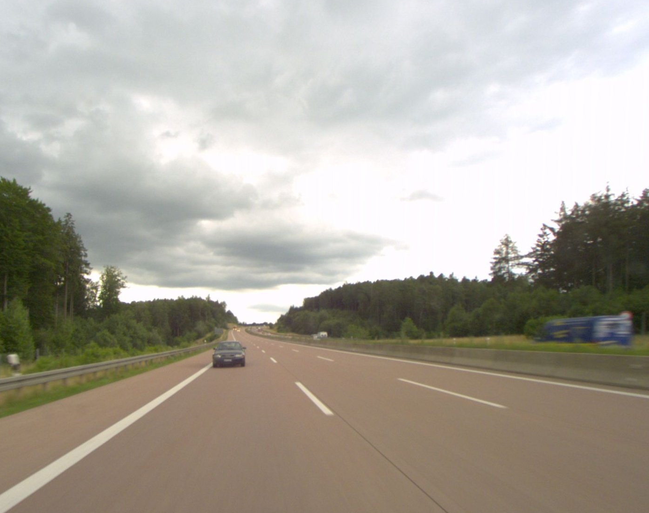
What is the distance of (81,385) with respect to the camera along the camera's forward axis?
1269 centimetres

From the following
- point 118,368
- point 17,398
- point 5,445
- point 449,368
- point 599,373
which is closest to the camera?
point 5,445

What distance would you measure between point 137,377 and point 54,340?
68.5 m

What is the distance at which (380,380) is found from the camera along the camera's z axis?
592 inches

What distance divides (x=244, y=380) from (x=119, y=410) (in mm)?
6604

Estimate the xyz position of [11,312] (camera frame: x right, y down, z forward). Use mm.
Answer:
(-45948, 7607, 55494)

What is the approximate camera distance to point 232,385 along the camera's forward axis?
14.0 m

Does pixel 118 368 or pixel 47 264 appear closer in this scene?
pixel 118 368

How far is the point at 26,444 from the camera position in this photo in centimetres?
587

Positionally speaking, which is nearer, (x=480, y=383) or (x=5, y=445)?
(x=5, y=445)

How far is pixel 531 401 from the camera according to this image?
1021 centimetres

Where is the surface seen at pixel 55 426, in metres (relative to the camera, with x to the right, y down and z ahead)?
(-5.36, 3.30, 7.26)

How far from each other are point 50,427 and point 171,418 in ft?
7.74

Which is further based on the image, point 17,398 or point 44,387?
point 44,387

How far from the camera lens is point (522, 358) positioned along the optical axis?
1633 cm

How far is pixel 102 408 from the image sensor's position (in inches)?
369

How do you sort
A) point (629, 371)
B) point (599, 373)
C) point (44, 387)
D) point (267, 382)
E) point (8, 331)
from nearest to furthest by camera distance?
point (44, 387), point (629, 371), point (599, 373), point (267, 382), point (8, 331)

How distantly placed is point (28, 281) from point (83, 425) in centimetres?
7885

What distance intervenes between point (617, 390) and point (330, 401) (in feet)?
25.0

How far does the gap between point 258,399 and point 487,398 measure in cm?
572

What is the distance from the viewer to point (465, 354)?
67.1ft

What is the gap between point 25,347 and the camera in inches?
2055

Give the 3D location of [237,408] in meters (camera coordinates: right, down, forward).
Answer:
(-2.03, 3.52, 9.25)
